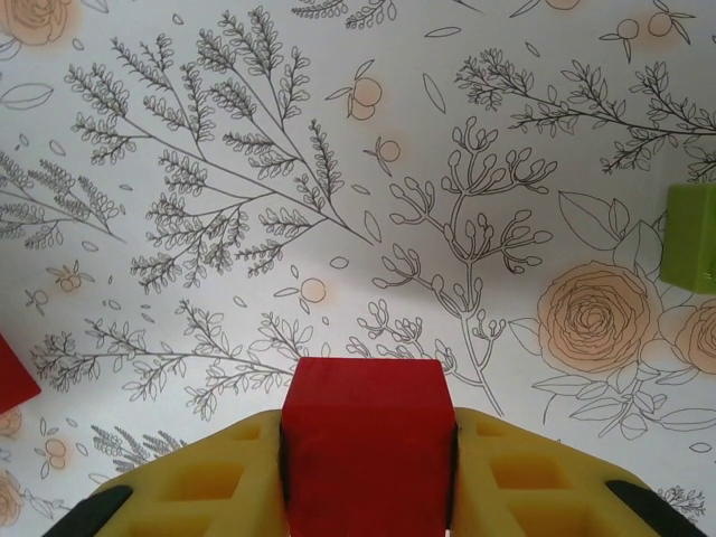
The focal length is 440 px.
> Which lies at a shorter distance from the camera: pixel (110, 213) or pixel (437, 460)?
Pixel (437, 460), I think.
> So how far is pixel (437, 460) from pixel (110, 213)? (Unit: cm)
roughly 14.5 centimetres
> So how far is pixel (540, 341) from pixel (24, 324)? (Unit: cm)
~19.8 centimetres
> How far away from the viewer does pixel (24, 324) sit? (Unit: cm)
Somewhere near 17.2 centimetres.
